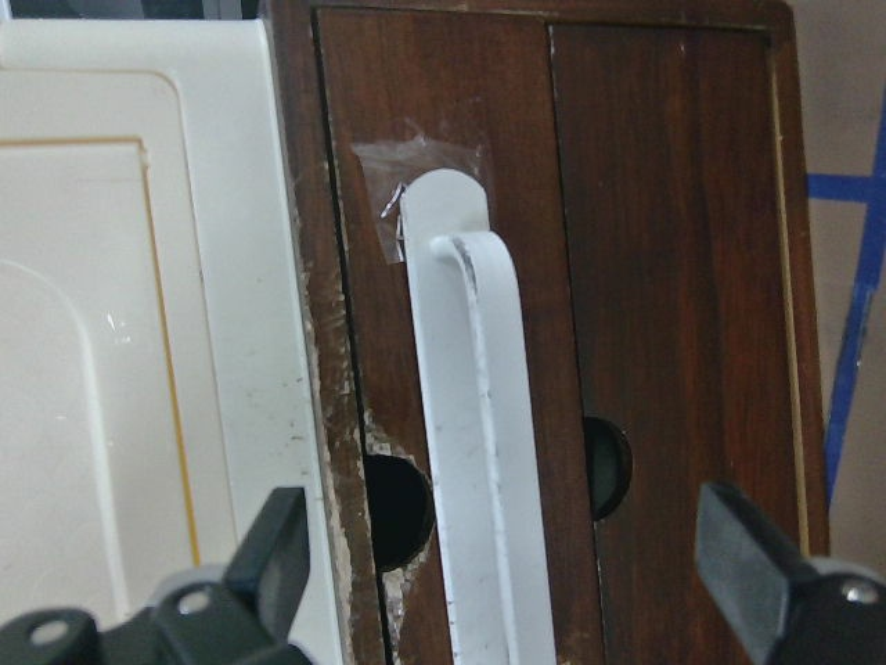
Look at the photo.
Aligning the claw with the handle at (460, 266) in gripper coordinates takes 11 mm left and 48 mm up.
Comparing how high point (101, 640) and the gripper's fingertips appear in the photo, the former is lower.
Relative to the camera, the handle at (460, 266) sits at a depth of 204 mm.
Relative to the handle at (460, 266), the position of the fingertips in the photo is lower.
